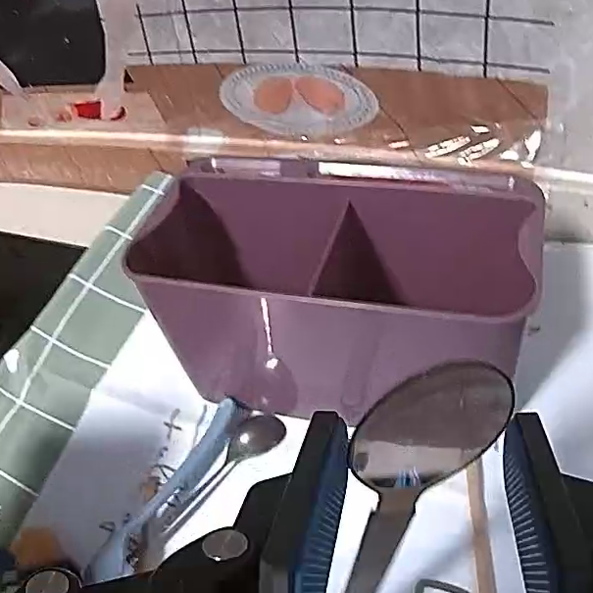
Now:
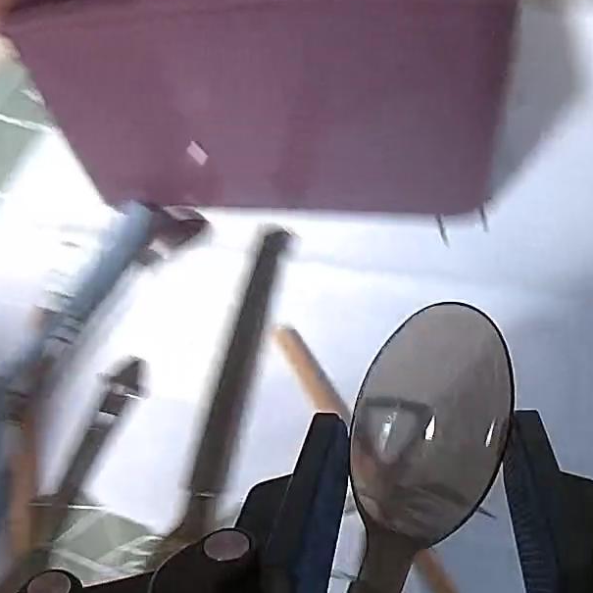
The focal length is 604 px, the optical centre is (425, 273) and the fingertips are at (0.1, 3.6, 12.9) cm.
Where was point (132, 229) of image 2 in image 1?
[222, 420]
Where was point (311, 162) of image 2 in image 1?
[368, 394]
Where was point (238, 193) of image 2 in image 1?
[310, 403]
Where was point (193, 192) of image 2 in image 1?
[271, 395]
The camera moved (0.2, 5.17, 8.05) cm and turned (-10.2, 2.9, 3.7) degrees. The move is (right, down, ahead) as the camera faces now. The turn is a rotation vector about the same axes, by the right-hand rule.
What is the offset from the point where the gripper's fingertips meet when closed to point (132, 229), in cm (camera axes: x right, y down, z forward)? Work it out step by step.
In image 1: (222, 420)
Lens distortion: too large to triangulate
Depth ≈ 23.7 cm
Right of the camera ≈ -12.6 cm
Down from the camera ≈ -1.9 cm
Offset = (right, down, depth) - fingertips = (-12.6, -1.9, 23.7) - (0.1, 3.6, 12.9) = (-12.7, -5.5, 10.8) cm
Between the fingers? no
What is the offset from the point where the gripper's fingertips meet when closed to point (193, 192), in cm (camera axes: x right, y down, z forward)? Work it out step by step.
In image 1: (271, 395)
Lens distortion: too large to triangulate
Depth ≈ 23.1 cm
Right of the camera ≈ -9.4 cm
Down from the camera ≈ -3.3 cm
Offset = (right, down, depth) - fingertips = (-9.4, -3.3, 23.1) - (0.1, 3.6, 12.9) = (-9.5, -6.9, 10.2) cm
Between the fingers? no
